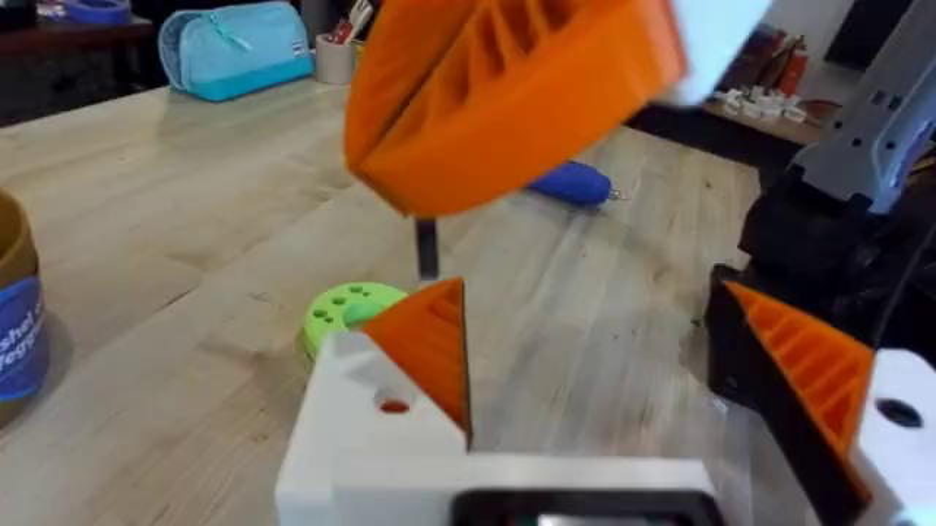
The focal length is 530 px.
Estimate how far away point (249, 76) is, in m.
0.723
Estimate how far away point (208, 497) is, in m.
0.275
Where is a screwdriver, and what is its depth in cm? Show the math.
Pixel: (569, 184)
Opposite edges: (567, 205), (581, 165)
Apparent size = sqrt((581 - 567)^2 + (205 - 165)^2) = 42 px
True size: about 4.9 cm
Depth = focal length * true size / apparent size = 530 * 4.9 / 42 = 61.8 cm
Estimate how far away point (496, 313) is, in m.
0.442
